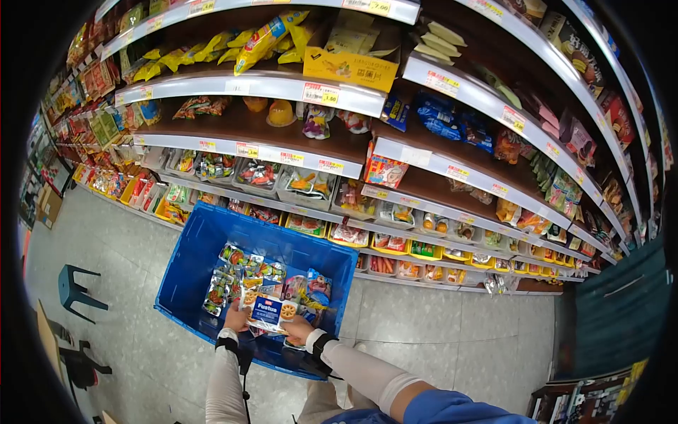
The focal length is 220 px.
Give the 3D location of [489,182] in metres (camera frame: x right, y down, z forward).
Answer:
(0.382, -0.099, 0.493)

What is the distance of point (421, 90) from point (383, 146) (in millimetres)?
300

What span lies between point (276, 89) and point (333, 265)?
1.975 feet

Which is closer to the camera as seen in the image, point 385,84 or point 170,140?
point 385,84

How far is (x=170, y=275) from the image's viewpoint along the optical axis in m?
0.52

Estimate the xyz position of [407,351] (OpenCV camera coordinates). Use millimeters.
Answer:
(380, 858, 1179)

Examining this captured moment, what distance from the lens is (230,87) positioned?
1.136 feet

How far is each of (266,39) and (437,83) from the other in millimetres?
342

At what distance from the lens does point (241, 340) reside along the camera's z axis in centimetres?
60.3

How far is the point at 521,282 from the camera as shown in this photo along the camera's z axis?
1.35 m

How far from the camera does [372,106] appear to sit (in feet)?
1.24

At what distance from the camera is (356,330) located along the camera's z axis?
1196mm

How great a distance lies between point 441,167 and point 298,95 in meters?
0.36

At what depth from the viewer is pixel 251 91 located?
0.36 metres

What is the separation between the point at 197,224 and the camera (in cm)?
64.5

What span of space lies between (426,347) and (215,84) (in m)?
1.67

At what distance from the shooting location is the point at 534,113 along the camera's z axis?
1.164ft

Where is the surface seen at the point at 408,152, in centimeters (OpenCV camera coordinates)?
(13.9, -15.3, 46.9)

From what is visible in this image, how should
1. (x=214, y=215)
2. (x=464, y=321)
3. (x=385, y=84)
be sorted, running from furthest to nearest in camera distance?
1. (x=464, y=321)
2. (x=214, y=215)
3. (x=385, y=84)

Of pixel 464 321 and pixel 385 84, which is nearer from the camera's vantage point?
pixel 385 84

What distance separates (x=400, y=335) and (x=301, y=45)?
1479 mm

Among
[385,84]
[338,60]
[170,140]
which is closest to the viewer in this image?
[338,60]
